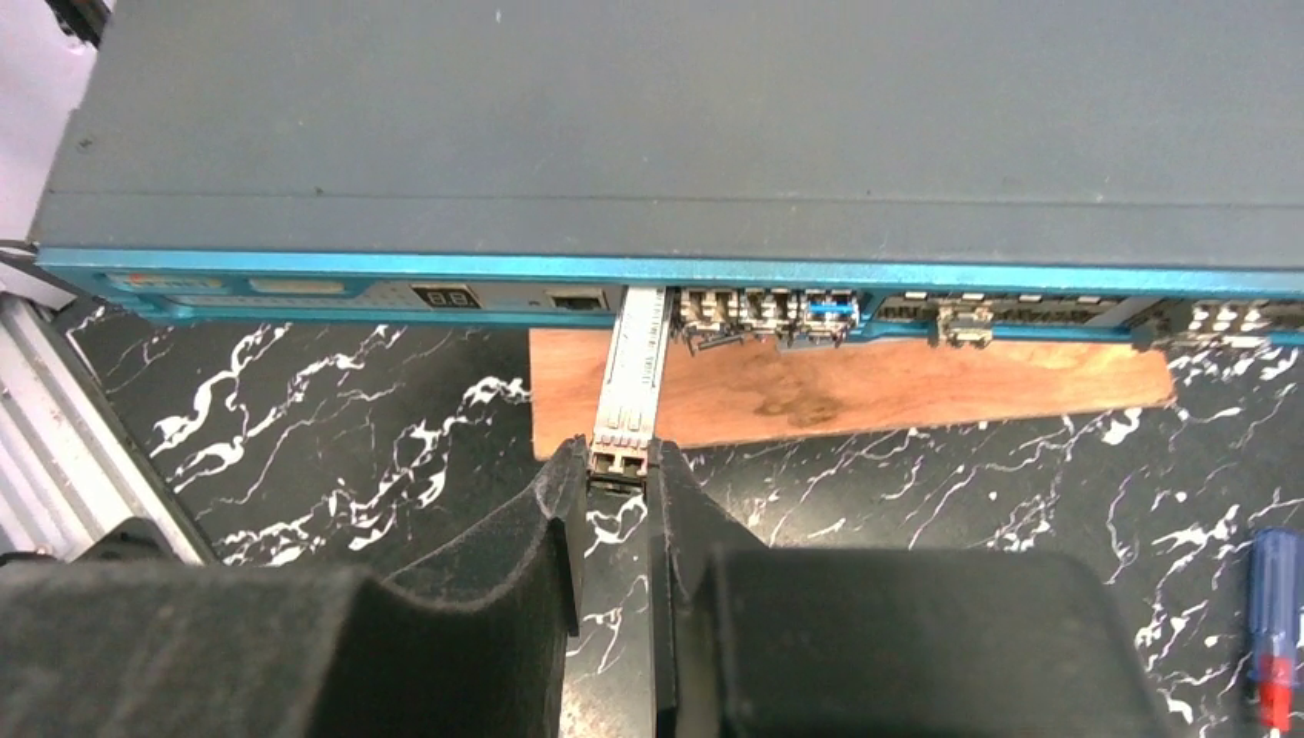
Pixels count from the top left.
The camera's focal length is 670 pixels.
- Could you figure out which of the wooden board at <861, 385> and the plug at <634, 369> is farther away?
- the wooden board
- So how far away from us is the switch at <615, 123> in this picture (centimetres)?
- 16.6 cm
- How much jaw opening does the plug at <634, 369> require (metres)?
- 0.012 m
